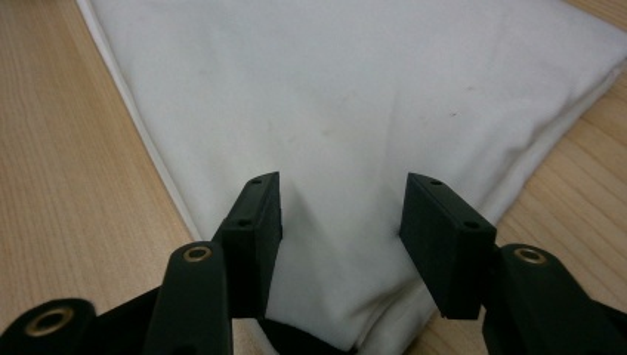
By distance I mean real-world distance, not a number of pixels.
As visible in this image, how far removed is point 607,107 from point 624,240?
0.058 m

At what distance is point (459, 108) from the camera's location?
4.58 inches

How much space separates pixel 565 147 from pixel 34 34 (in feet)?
0.912

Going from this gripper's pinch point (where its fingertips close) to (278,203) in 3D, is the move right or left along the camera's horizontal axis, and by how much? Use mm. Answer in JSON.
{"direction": "left", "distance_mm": 19}

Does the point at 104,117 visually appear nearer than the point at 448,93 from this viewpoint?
No

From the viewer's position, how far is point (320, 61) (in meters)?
0.145

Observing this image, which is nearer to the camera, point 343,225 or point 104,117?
point 343,225

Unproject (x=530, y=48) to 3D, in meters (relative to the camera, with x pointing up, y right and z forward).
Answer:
(0.051, 0.085, 0.125)

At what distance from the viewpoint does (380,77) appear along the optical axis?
13.4cm

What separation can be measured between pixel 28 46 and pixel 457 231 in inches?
9.47

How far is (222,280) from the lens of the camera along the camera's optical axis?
0.181 feet

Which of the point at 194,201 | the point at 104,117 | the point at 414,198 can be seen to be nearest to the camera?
the point at 414,198

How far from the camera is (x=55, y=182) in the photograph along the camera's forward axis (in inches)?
5.29

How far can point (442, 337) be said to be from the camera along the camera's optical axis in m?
0.087

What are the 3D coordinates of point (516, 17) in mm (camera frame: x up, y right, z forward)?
(71, 90, 141)

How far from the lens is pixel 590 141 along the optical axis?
0.122m

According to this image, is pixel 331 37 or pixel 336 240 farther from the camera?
pixel 331 37

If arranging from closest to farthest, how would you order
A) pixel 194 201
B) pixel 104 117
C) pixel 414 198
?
pixel 414 198 < pixel 194 201 < pixel 104 117

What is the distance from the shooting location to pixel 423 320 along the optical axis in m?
0.084

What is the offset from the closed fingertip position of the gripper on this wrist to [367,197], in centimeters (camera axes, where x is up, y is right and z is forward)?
(0.0, 0.9, -0.9)

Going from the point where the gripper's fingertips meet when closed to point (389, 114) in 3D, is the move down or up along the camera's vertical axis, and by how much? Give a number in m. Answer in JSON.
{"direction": "up", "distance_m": 0.030}

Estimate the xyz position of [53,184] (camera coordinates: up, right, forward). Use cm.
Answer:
(-0.3, -10.9, 13.4)

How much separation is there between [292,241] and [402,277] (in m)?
0.034

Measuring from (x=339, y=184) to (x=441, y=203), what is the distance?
0.038m

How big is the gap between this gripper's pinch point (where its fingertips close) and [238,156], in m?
0.040

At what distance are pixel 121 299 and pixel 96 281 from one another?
0.013 meters

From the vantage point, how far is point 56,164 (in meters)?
0.139
